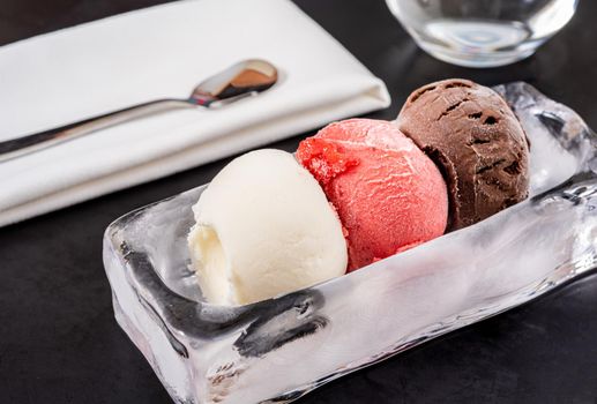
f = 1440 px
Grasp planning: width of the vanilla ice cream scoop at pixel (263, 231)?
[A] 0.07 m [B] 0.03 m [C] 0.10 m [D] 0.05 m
D

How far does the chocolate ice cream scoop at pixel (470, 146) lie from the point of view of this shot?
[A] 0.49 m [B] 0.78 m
A

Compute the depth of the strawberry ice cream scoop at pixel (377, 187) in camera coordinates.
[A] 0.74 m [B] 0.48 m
B

